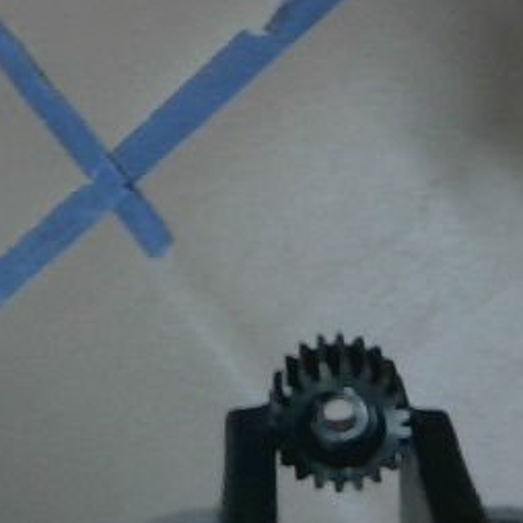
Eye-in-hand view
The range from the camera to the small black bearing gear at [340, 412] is 15.3 centimeters.
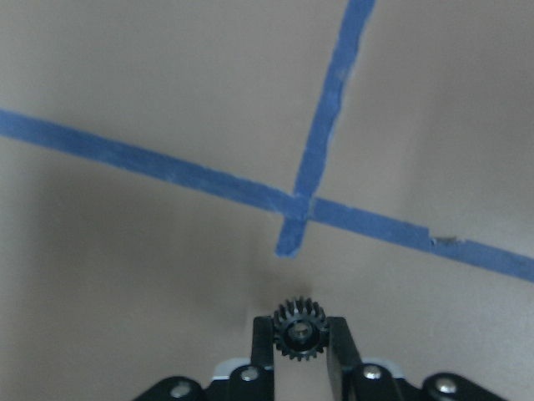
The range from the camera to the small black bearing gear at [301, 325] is 14.7 centimeters.
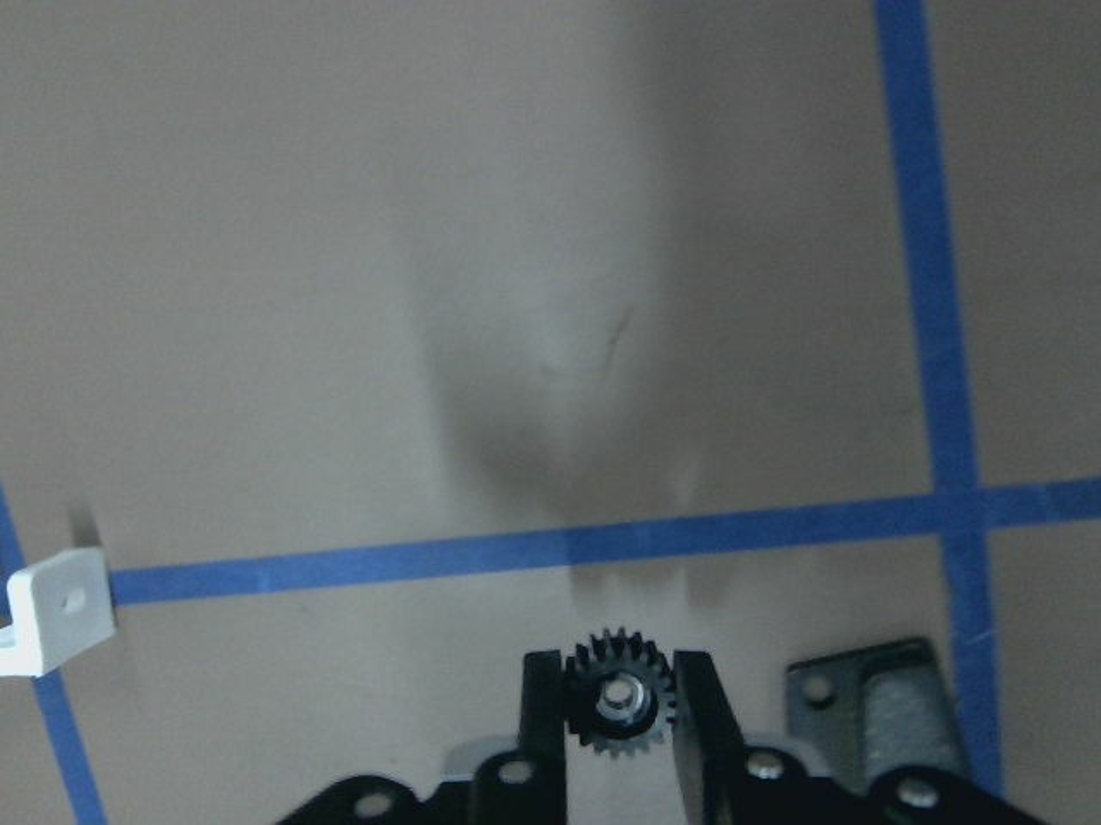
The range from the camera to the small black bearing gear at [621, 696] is 14.3 centimeters.
